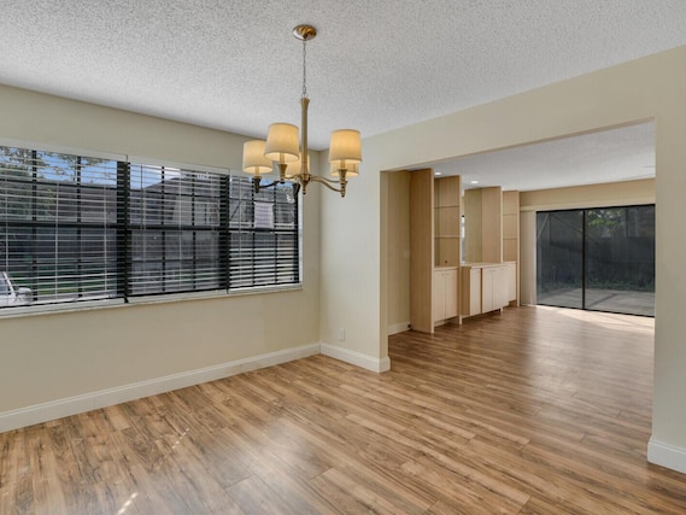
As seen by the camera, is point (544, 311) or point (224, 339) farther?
point (544, 311)

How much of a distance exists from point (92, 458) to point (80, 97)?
8.72 ft

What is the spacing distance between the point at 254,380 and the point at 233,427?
974 millimetres

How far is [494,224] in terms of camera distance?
299 inches

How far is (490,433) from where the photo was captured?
2.74m

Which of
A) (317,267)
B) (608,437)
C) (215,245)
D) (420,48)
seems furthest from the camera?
(317,267)

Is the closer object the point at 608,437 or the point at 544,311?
the point at 608,437

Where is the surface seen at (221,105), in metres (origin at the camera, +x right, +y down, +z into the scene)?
(-1.03, -1.28, 3.14)

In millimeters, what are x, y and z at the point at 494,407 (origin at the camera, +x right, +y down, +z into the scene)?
(1259, 1245, 3187)

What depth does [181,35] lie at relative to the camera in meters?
2.09

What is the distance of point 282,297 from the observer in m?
4.33

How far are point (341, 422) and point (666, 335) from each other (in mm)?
2194

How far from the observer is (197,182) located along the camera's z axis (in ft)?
12.0

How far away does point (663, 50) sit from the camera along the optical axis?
2.32 metres

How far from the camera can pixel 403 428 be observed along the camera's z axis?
110 inches

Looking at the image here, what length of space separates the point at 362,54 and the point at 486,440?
8.78 feet

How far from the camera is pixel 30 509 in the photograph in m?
1.89

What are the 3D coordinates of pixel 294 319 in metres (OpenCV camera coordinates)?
(-0.58, 0.73, 4.44)

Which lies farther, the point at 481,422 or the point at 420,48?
the point at 481,422

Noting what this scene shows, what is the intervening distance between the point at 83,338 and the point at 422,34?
10.9 feet

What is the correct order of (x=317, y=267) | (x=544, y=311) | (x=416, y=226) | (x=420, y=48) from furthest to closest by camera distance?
1. (x=544, y=311)
2. (x=416, y=226)
3. (x=317, y=267)
4. (x=420, y=48)

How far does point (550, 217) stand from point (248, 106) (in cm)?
729

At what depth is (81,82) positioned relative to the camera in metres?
2.65
